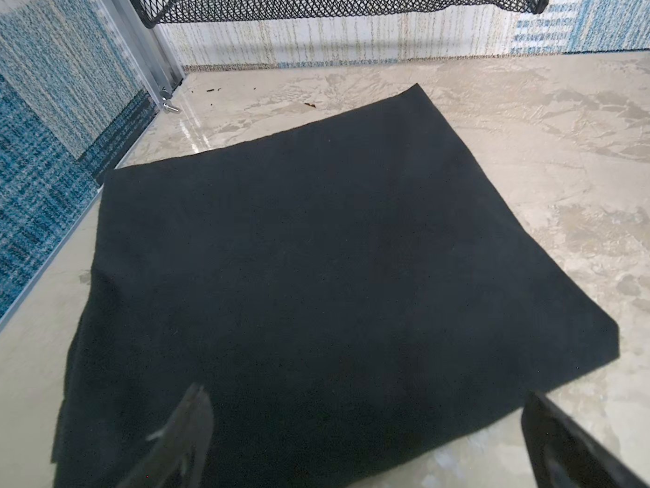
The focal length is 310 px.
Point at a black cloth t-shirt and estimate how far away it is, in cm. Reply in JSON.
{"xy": [323, 270], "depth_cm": 17.6}
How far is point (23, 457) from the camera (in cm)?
15.2
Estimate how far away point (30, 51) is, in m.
0.271
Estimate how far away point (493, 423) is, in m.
0.150
